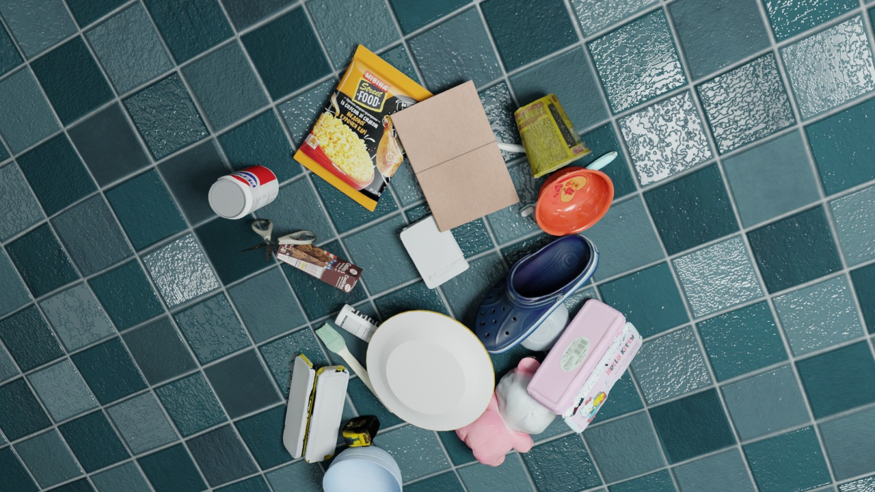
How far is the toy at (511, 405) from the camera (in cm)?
110.6
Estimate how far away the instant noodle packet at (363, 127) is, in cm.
103.2
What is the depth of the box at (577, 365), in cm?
105.3
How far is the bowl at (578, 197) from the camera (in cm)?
99.2
